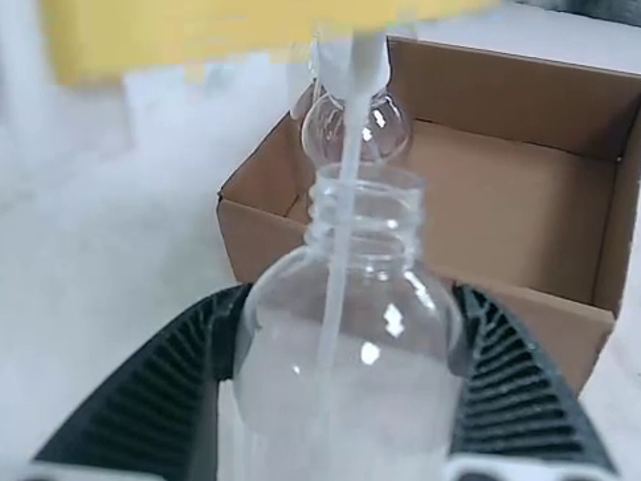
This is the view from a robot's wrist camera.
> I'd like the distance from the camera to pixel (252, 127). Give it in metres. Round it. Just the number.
0.40
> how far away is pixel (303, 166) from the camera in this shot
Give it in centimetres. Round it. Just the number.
32
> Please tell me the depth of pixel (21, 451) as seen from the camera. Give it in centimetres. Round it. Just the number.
25
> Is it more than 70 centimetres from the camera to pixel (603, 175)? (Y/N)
N
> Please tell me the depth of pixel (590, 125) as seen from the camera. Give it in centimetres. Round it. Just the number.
32
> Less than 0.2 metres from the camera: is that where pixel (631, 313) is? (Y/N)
N
